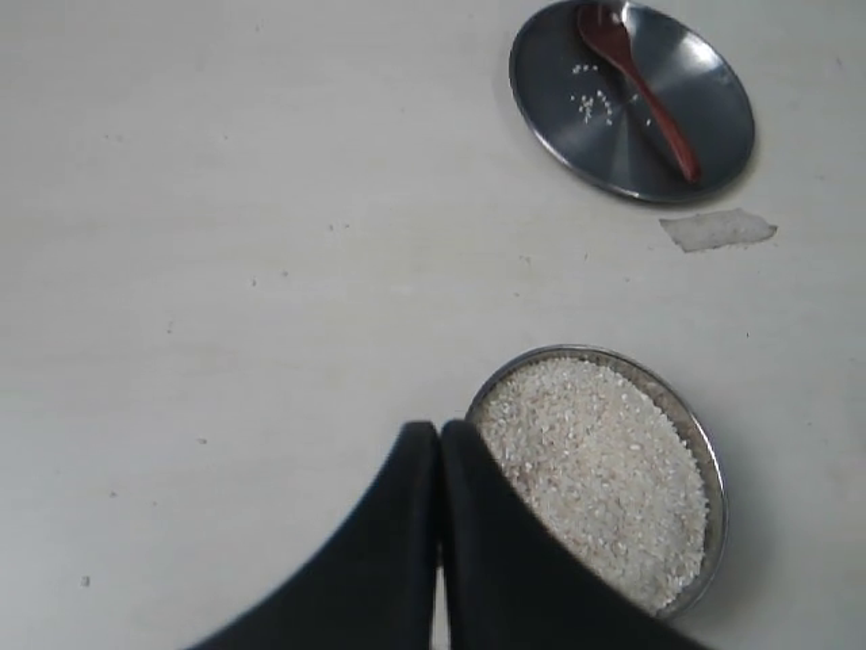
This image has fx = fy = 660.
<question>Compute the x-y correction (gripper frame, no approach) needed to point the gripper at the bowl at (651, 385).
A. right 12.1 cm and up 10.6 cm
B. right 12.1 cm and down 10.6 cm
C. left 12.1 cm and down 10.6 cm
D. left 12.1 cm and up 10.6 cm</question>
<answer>B.</answer>
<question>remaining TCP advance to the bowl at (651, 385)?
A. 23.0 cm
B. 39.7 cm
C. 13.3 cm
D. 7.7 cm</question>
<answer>A.</answer>
